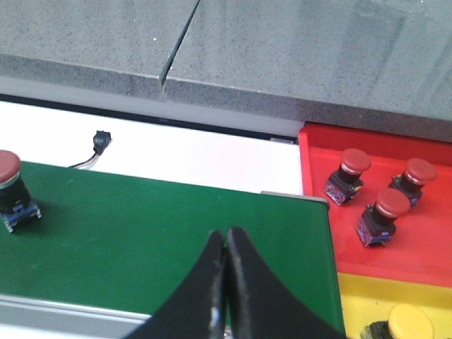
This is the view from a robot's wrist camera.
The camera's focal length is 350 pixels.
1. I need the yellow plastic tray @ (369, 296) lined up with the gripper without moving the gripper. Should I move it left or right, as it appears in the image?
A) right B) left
B) left
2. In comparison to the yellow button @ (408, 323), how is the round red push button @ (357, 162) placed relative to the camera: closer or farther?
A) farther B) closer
A) farther
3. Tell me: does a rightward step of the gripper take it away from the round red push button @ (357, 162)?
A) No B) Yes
A) No
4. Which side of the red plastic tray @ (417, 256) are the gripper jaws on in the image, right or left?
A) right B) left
B) left
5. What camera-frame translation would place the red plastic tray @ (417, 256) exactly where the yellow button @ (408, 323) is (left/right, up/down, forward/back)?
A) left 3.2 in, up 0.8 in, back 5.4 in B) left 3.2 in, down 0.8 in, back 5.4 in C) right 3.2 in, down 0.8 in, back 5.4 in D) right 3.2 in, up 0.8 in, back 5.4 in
B) left 3.2 in, down 0.8 in, back 5.4 in
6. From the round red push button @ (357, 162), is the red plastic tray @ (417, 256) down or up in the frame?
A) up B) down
B) down
